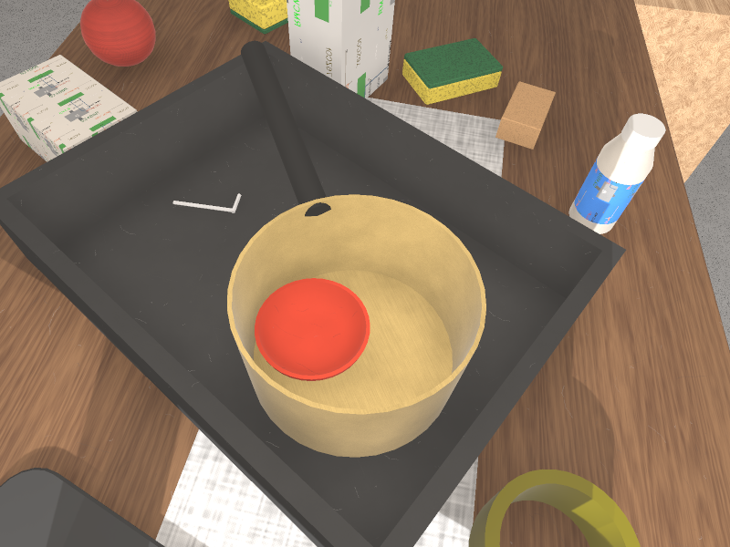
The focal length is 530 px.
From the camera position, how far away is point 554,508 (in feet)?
1.222

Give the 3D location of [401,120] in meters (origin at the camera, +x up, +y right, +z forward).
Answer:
(0.139, 0.033, 0.486)

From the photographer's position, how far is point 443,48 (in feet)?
2.085

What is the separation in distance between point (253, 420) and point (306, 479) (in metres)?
0.059

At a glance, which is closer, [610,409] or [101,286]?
[610,409]

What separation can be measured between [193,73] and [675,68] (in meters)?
1.289

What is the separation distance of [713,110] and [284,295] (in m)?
1.524

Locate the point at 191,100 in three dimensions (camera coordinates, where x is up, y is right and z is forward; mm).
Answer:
(162, -163, 498)

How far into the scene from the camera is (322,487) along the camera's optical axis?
0.370 metres

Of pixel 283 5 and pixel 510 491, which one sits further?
pixel 283 5

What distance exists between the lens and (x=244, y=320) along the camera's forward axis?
384 millimetres

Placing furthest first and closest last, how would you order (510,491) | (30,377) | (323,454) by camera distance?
(30,377)
(323,454)
(510,491)

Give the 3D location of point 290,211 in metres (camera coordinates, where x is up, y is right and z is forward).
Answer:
(0.045, -0.054, 0.387)

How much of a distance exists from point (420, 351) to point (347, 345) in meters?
0.059

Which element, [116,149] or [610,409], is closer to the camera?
[610,409]

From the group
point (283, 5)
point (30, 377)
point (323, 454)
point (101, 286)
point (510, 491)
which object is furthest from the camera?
point (283, 5)

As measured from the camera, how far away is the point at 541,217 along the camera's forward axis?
1.410 ft

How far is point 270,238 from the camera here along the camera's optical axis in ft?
1.274

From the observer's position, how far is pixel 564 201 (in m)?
0.542

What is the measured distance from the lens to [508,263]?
48.9 centimetres

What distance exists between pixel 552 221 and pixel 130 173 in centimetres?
37.6

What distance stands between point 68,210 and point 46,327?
10.3 centimetres

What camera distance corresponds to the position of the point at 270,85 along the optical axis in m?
0.436
